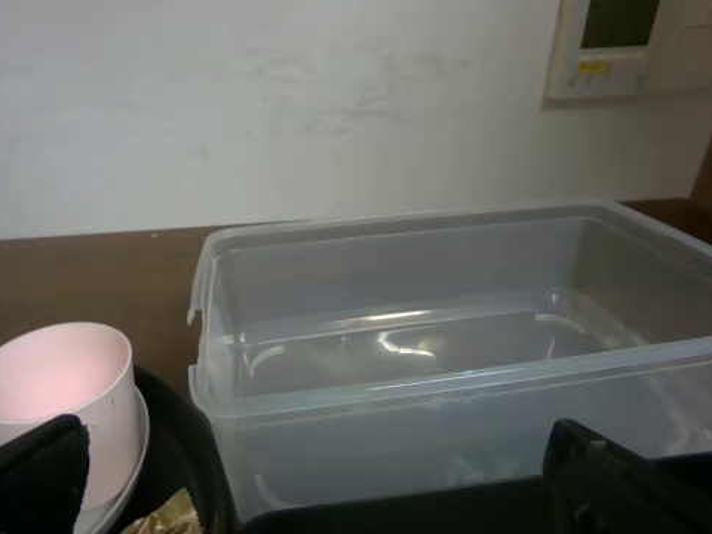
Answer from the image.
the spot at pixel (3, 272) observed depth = 50.3 centimetres.
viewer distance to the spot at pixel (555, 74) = 59.2 centimetres.
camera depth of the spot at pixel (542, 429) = 25.0 centimetres.
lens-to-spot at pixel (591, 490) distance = 8.3 centimetres.
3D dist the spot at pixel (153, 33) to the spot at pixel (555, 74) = 46.5 centimetres.
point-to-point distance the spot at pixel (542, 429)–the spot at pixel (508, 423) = 2.2 centimetres.
